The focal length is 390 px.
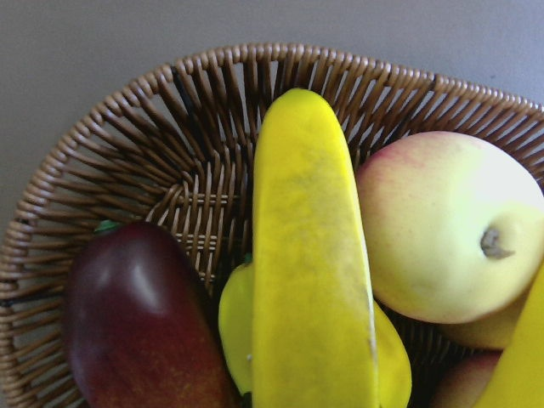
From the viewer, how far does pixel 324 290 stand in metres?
0.10

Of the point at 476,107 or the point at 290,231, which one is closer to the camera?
the point at 290,231

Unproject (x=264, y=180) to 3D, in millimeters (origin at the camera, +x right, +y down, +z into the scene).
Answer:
(-3, -7, 123)

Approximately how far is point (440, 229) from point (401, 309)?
0.129 ft

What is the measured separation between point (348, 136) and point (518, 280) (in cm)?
9.4

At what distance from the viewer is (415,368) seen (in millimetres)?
210

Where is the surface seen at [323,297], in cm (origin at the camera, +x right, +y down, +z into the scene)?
(1.3, 2.5, 10.5)

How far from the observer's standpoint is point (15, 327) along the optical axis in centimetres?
15.3

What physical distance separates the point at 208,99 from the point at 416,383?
0.18m

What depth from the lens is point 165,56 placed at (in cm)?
19.0

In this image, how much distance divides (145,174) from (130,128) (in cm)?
2.6

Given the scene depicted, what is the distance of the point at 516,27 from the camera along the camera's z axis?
8.65 inches

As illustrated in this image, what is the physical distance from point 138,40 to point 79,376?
148 mm

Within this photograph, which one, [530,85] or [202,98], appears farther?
[530,85]

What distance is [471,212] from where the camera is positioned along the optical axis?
140 mm

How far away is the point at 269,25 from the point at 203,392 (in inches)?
6.68

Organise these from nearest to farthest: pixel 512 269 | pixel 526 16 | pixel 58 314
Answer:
pixel 512 269
pixel 58 314
pixel 526 16

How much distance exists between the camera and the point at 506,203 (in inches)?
5.62

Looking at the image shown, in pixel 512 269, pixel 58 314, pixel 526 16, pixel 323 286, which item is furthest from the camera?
pixel 526 16

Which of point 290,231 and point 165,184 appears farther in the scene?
point 165,184

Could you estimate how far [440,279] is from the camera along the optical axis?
0.467ft

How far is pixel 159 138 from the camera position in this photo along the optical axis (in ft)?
0.55

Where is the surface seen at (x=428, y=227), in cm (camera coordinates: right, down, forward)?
(5.5, 0.9, 14.0)
